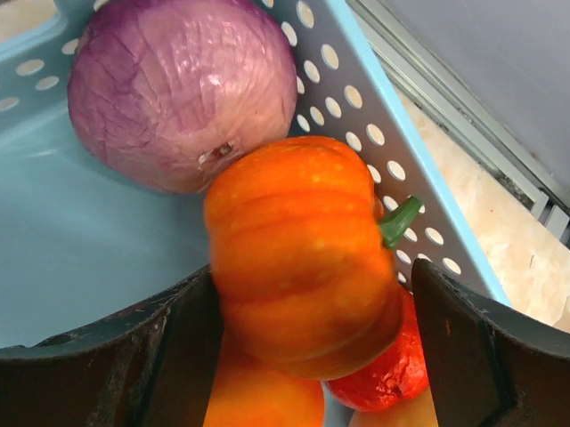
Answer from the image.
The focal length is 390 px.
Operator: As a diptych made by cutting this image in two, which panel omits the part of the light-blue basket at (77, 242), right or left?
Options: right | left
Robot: right
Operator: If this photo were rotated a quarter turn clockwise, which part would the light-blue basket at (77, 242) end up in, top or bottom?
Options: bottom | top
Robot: top
